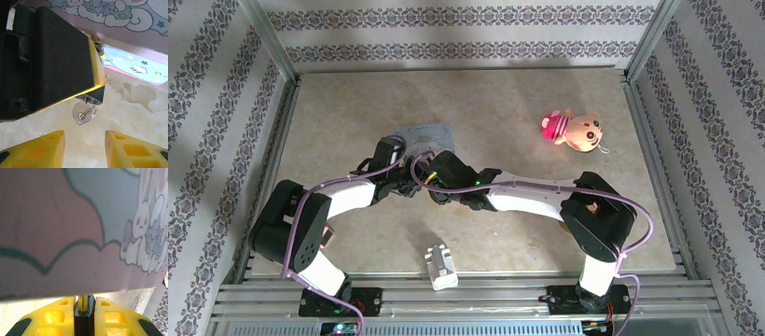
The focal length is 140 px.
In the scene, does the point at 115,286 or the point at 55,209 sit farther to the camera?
the point at 115,286

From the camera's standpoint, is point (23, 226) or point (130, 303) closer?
point (23, 226)

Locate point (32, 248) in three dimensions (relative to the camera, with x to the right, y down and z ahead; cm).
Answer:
(-1.6, -0.1, 4.2)

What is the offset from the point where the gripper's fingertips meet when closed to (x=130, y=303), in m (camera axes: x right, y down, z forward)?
(0.128, 0.107, 0.285)

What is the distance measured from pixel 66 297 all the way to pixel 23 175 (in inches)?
2.77

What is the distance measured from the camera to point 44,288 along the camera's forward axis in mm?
48

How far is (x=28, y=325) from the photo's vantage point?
0.188 ft

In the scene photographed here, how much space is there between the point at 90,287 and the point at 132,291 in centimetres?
32.7

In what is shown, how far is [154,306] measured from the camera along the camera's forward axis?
2.179 feet

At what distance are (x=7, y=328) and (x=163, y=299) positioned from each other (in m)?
0.723

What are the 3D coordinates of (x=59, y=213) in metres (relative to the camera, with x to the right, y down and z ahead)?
(-0.008, -0.012, 0.043)

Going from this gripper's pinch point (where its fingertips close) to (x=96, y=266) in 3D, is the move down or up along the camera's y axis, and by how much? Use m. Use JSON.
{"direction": "up", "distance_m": 0.029}

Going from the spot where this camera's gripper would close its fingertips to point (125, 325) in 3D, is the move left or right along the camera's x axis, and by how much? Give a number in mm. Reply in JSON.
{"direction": "right", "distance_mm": 17}

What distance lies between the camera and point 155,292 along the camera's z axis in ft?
2.233

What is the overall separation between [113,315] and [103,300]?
1.3cm

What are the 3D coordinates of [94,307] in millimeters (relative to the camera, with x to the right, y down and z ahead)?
(6, 31, 76)

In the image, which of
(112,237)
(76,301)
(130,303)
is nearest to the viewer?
(112,237)

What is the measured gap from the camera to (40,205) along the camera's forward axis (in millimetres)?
39

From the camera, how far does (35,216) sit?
1.55 inches

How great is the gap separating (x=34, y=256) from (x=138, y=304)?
1.627 feet

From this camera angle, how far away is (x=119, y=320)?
7.1 cm

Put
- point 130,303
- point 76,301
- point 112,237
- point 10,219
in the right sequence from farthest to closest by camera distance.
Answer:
point 130,303
point 76,301
point 112,237
point 10,219

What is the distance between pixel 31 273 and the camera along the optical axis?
0.142ft

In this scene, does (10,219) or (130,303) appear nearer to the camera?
(10,219)

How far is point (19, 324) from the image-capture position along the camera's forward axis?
5.8cm

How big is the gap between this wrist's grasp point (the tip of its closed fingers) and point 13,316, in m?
0.060

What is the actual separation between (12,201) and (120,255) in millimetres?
50
